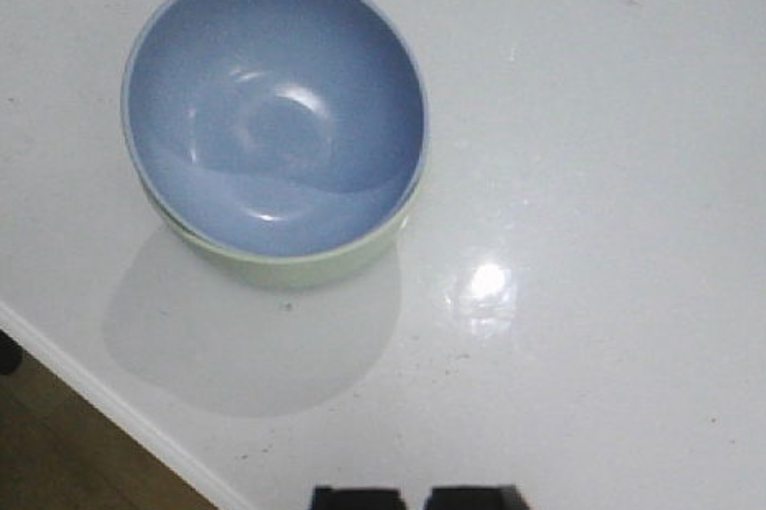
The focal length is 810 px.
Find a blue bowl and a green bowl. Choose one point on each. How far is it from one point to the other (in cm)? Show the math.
Blue bowl: at (275, 96), depth ≈ 41.5 cm
Green bowl: at (298, 260), depth ≈ 34.7 cm
Offset in the image plane ≈ 9.2 cm
Depth offset = 41.5 - 34.7 = 6.8 cm
Straight-line distance = √(offset in the image plane² + depth offset²) = √(9.2² + 6.8²) = 11.4 cm
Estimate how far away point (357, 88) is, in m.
0.404
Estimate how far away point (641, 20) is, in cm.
51.2
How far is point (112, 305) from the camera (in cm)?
39.6
